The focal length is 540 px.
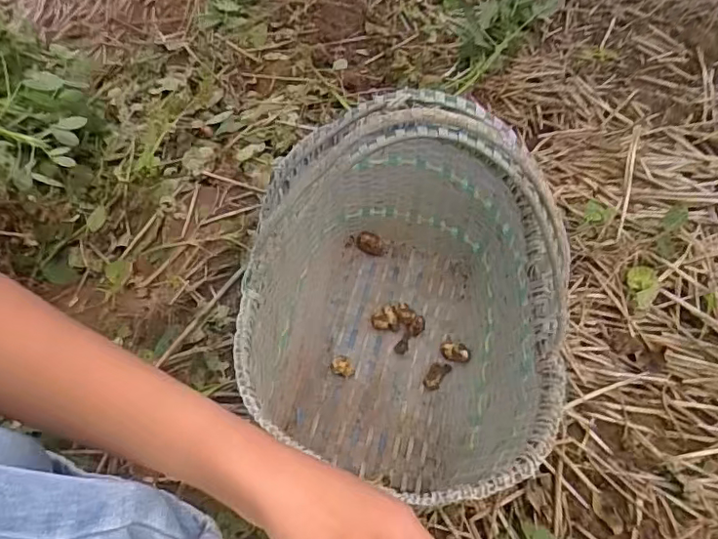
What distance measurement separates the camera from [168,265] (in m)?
0.641

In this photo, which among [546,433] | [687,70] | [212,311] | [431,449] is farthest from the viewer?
[687,70]

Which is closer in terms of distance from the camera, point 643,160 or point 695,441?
point 695,441

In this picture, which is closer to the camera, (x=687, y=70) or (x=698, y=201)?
(x=698, y=201)

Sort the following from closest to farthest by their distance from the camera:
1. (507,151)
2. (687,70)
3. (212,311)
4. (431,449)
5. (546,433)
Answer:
(507,151) < (546,433) < (431,449) < (212,311) < (687,70)

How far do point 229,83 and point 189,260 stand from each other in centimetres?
37.9

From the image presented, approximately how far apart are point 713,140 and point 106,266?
81.0cm

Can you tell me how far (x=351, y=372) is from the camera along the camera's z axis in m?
0.559

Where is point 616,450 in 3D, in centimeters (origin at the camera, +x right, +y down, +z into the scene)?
(26.5, 18.7, 56.2)

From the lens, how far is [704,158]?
2.316ft

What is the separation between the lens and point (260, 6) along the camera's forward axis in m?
0.944

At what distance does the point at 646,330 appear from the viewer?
610 mm

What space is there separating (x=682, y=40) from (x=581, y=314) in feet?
1.795

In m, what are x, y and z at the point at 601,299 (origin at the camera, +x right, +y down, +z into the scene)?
(0.274, 0.034, 0.615)

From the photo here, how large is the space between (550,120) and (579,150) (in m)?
0.075

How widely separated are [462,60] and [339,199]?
404 millimetres

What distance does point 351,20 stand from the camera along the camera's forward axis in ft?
2.987

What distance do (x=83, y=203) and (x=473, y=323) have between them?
0.573 metres

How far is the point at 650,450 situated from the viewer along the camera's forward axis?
0.560 metres

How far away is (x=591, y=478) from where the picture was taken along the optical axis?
1.782ft

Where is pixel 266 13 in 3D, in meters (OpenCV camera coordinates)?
(-0.157, -0.435, 0.924)

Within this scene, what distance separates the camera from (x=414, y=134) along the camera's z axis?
330mm

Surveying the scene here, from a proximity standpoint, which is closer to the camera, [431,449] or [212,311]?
[431,449]
